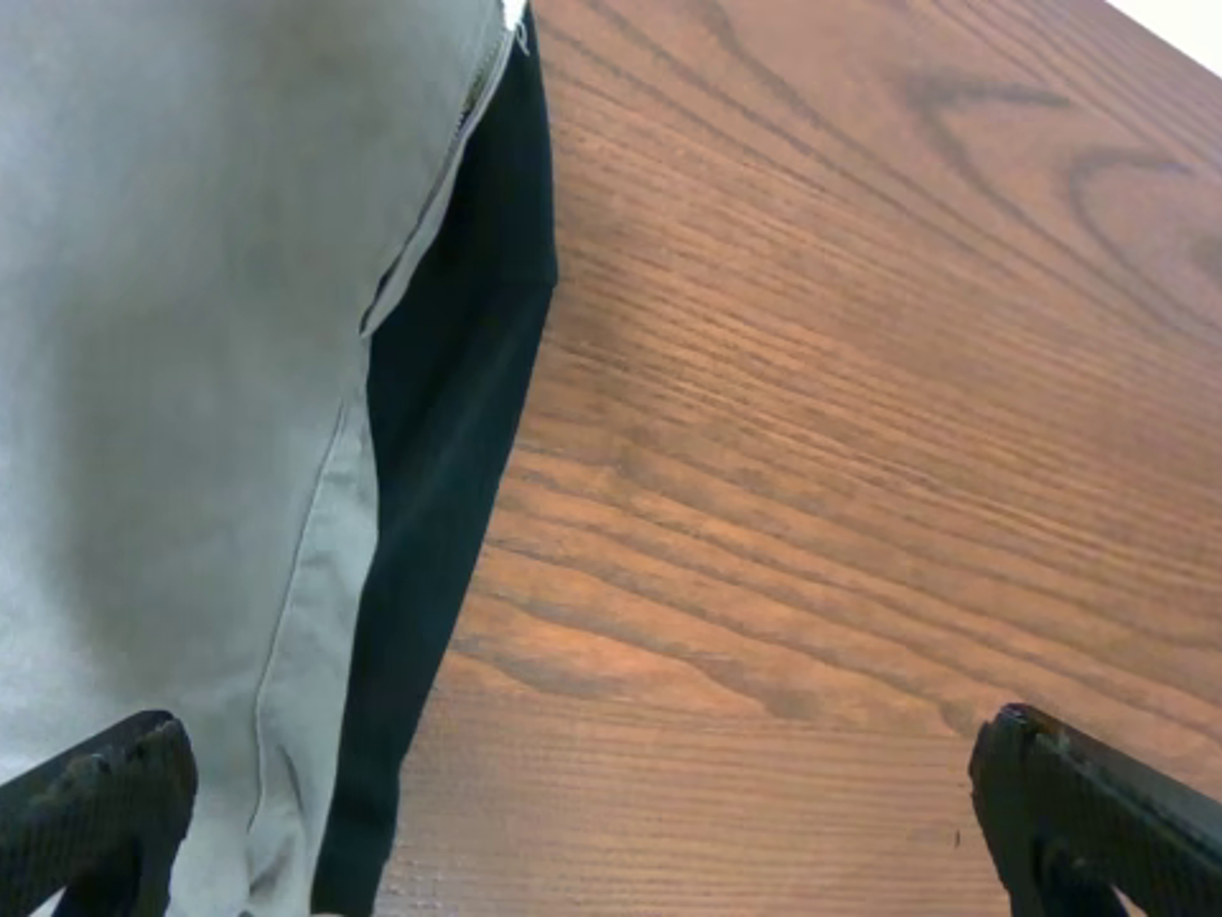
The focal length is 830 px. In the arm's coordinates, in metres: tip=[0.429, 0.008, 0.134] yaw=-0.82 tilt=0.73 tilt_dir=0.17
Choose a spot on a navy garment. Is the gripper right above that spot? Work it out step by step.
Navy garment: pixel (459, 340)
Going straight down, the gripper lands at: (361, 652)
Offset right in the image ≈ 0.023 m
Offset up in the image ≈ 0.084 m
Image right, in the arm's axes = (cos(yaw), sin(yaw)) = (cos(-0.82), sin(-0.82)) = (0.682, -0.731)
Image up, in the arm's axes = (-sin(yaw), cos(yaw)) = (0.731, 0.682)
Move = offset right × image right + offset up × image up = 0.023 × (0.682, -0.731) + 0.084 × (0.731, 0.682) = (0.077, 0.040) m
Goal = tip + move = (0.429, 0.008) + (0.077, 0.040) = (0.506, 0.048) m
Distance to move = √(0.077² + 0.040²) = 0.087 m
Lined up (within 0.02 m)? 0.087 ≥ 0.02, so no
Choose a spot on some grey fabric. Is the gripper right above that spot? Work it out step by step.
Grey fabric: pixel (103, 192)
Going straight down, the gripper lands at: (361, 652)
Offset right in the image ≈ -0.064 m
Offset up in the image ≈ 0.104 m
Image right, in the arm's axes = (cos(yaw), sin(yaw)) = (cos(-0.82), sin(-0.82)) = (0.682, -0.731)
Image up, in the arm's axes = (-sin(yaw), cos(yaw)) = (0.731, 0.682)
Move = offset right × image right + offset up × image up = -0.064 × (0.682, -0.731) + 0.104 × (0.731, 0.682) = (0.032, 0.118) m
Goal = tip + move = (0.429, 0.008) + (0.032, 0.118) = (0.461, 0.126) m
Distance to move = √(0.032² + 0.118²) = 0.122 m
Lined up (within 0.02 m)? 0.122 ≥ 0.02, so no
